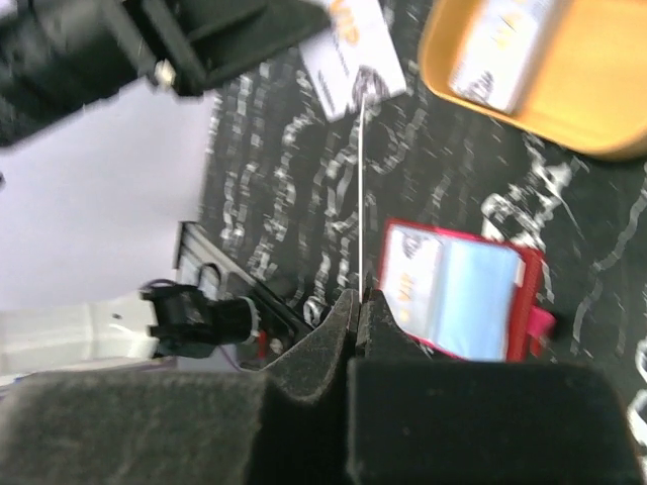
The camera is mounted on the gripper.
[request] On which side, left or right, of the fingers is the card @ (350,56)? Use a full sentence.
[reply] In this image, the card @ (350,56) sits on the gripper's left.
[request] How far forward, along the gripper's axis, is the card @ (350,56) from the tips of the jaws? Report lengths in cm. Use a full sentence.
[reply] The along-axis distance from the fingertips to the card @ (350,56) works out to 16.8 cm.
